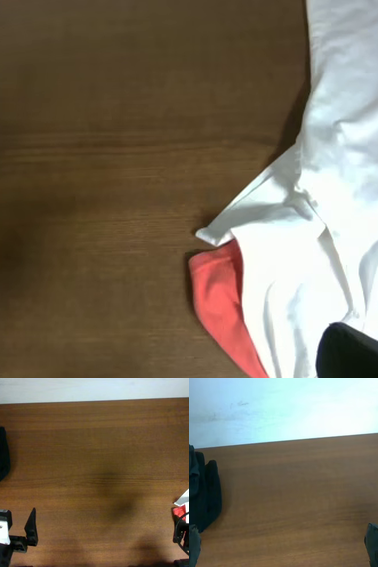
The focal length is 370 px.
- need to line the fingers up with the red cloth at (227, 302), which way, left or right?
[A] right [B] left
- [A] right
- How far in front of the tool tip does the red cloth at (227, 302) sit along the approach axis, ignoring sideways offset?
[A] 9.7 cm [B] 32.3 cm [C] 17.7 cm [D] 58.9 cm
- [C] 17.7 cm
